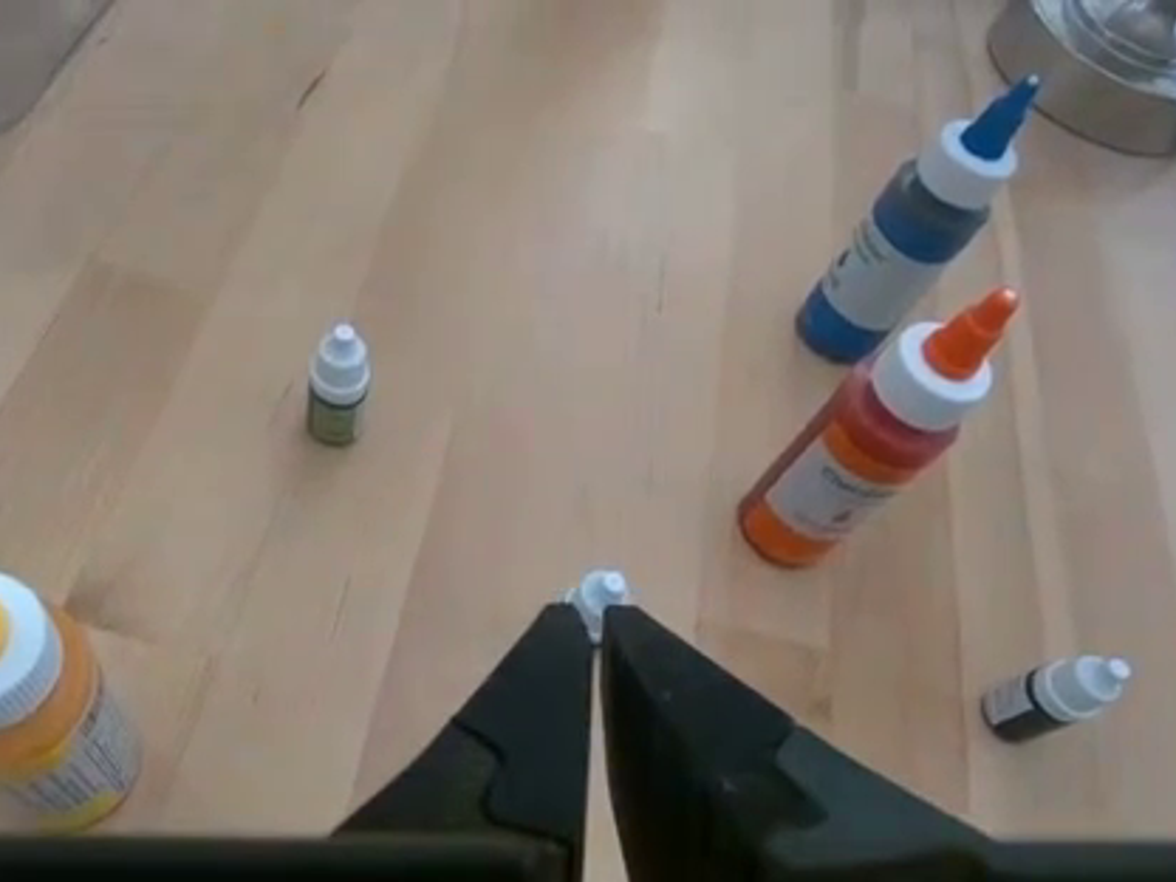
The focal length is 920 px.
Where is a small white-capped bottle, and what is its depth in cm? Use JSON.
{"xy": [340, 357], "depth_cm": 27.7}
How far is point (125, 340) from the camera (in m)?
0.312
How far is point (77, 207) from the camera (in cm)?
33.7
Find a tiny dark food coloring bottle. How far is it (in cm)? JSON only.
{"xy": [1050, 696], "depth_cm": 28.0}
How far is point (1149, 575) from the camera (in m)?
0.347
